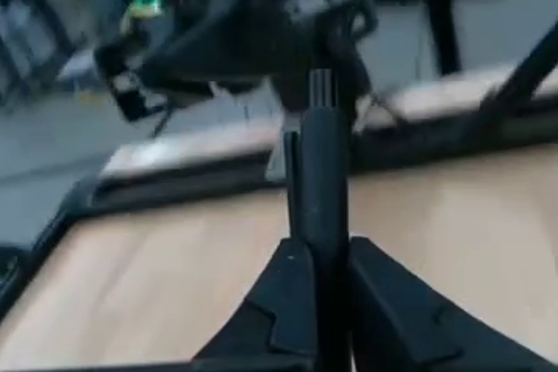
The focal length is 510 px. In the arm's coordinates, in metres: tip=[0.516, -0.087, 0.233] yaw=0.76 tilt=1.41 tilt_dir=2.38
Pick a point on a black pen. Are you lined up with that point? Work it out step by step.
Black pen: at (319, 178)
Going straight down, the gripper lands at: (330, 256)
Error right in the image ≈ 0.003 m
Error up in the image ≈ 0.001 m
Image right, in the arm's axes = (cos(yaw), sin(yaw)) = (cos(0.76), sin(0.76)) = (0.725, 0.689)
Image up, in the arm's axes = (-sin(yaw), cos(yaw)) = (-0.689, 0.725)
Move = error right × image right + error up × image up = 0.003 × (0.725, 0.689) + 0.001 × (-0.689, 0.725) = (0.001, 0.003) m
Target = tip + move = (0.516, -0.087) + (0.001, 0.003) = (0.517, -0.084) m
Distance to move = √(0.001² + 0.003²) = 0.003 m
Lined up (within 0.02 m)? 0.003 < 0.02, so yes
